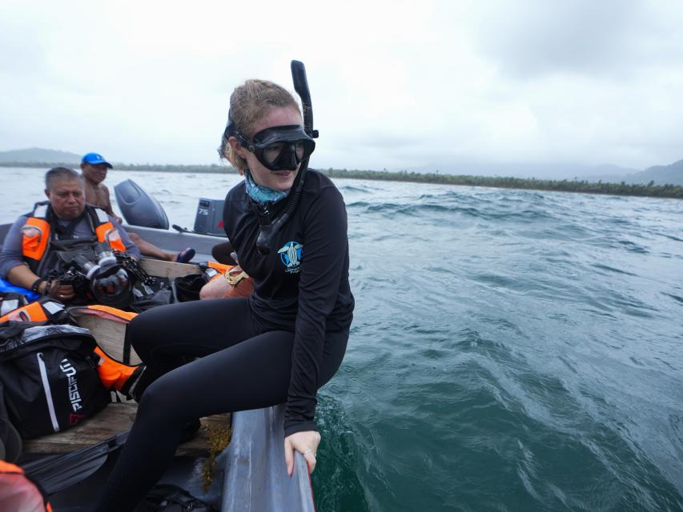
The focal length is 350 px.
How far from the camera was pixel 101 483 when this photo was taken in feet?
5.67

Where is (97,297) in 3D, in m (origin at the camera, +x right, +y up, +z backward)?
(-1.99, -0.34, -2.81)

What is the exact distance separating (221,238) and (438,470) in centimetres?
445

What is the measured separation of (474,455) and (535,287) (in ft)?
13.5

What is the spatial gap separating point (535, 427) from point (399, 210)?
1395 centimetres

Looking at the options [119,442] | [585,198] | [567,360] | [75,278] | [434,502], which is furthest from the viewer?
[585,198]

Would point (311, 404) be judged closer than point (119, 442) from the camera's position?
Yes

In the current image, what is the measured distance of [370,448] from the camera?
8.28 ft

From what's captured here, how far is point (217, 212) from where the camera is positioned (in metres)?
5.86

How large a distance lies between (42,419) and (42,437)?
3.9 inches

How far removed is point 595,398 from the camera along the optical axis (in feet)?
9.79

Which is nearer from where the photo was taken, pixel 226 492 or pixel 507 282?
pixel 226 492

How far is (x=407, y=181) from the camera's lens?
6908 cm

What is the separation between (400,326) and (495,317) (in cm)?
129

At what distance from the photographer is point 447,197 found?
2256cm

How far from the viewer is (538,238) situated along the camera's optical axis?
34.5 ft

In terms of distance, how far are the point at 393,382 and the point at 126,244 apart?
10.3 feet

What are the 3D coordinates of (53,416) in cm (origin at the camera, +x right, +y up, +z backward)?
(-138, -77, -165)

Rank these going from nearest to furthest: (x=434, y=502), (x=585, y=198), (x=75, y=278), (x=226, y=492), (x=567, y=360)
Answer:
1. (x=226, y=492)
2. (x=434, y=502)
3. (x=75, y=278)
4. (x=567, y=360)
5. (x=585, y=198)

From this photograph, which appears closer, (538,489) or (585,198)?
(538,489)

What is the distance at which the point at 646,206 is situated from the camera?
28127mm

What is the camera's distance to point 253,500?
1312 mm

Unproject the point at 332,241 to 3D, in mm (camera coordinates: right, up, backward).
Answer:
(-39, 64, -1475)
